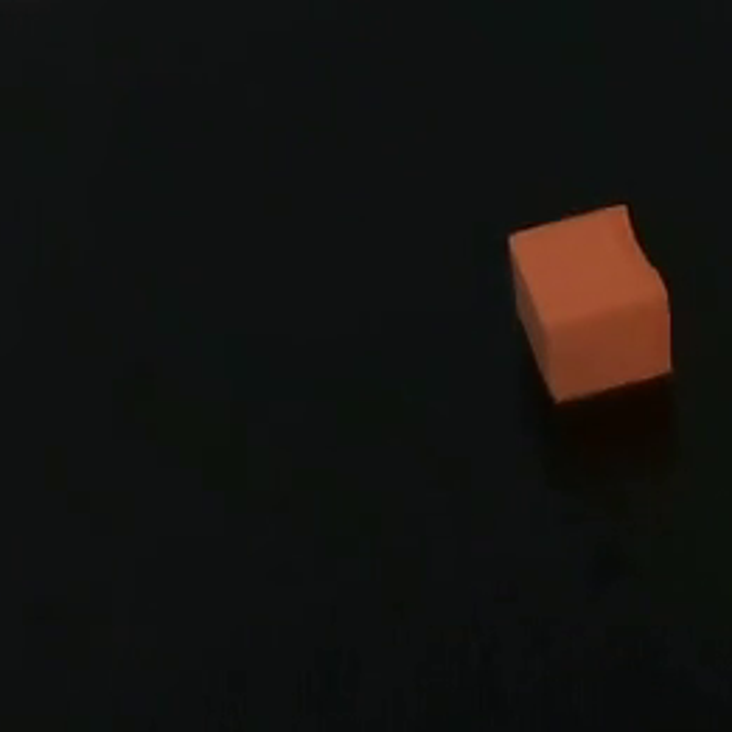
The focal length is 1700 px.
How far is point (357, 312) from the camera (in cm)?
55.6
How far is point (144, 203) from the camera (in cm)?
61.0
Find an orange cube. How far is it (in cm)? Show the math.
Pixel: (590, 287)
Endpoints: (570, 221), (615, 388)
Size in the image = √((615 - 570)² + (388 - 221)²) = 173 px
Real size ≈ 5.3 cm
Distance from the camera = focal length · real size / size in the image = 1700 · 5.3 / 173 = 52.1 cm
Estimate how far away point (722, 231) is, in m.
0.56
